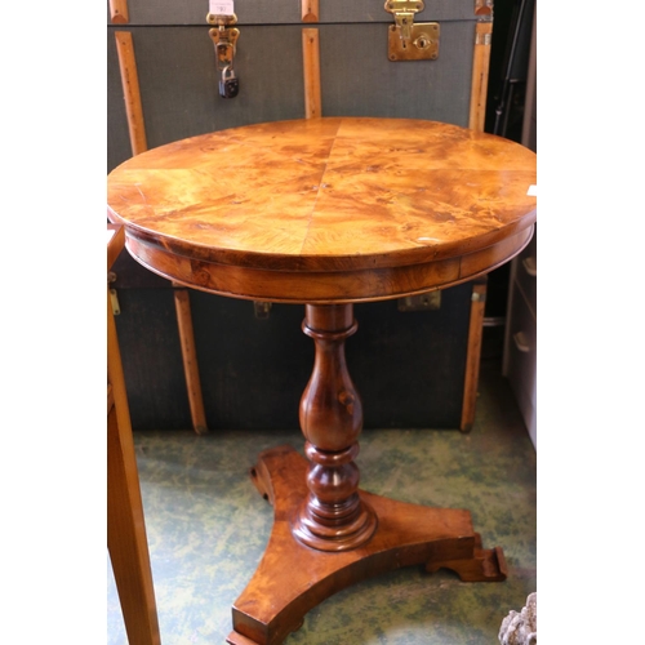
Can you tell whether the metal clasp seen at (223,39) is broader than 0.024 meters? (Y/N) Y
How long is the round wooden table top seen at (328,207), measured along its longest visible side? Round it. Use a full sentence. Measured end to end, the round wooden table top seen at (328,207) is approximately 0.6 meters.
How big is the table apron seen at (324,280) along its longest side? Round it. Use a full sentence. Physically, the table apron seen at (324,280) is about 0.5 meters in length.
